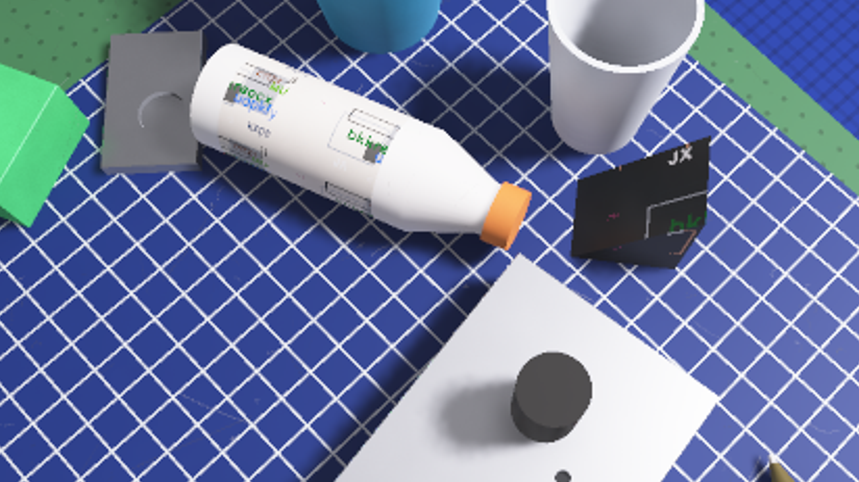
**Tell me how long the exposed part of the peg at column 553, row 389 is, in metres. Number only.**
0.04

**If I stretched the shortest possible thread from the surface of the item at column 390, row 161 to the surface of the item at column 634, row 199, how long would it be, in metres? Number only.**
0.03

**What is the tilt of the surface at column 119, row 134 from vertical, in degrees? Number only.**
90

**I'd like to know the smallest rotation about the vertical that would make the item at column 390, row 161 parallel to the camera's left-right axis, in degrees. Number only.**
26

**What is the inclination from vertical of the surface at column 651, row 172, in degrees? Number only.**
42

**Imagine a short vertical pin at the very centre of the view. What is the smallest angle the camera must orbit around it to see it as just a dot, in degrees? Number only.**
22

